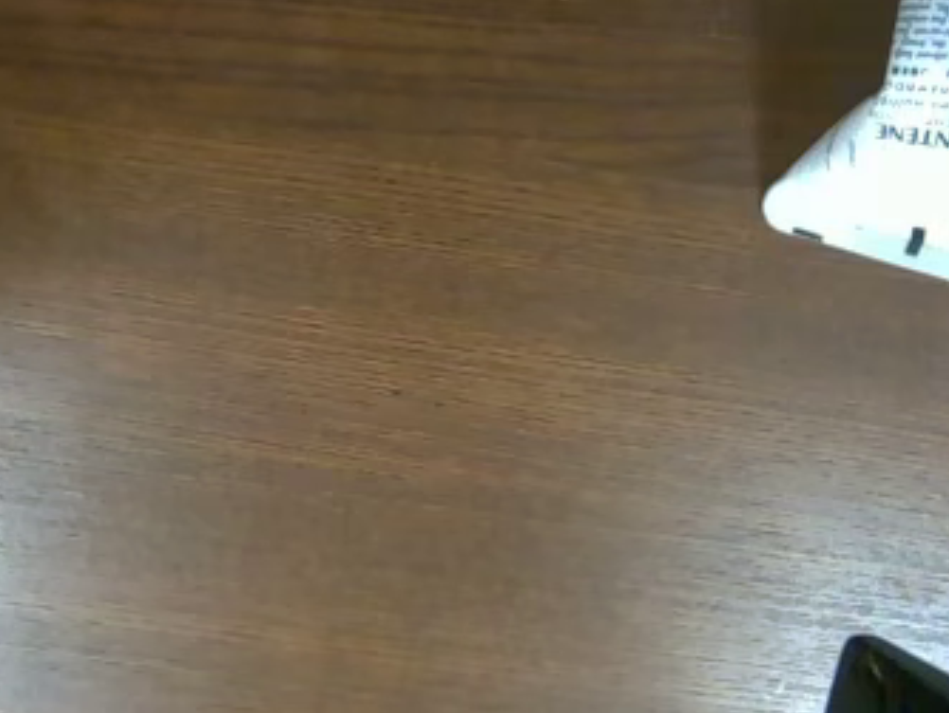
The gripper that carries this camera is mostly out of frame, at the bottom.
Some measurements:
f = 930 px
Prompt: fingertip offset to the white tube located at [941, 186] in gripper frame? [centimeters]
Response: right: 12.6 centimetres; up: 1.9 centimetres; forward: 13.1 centimetres

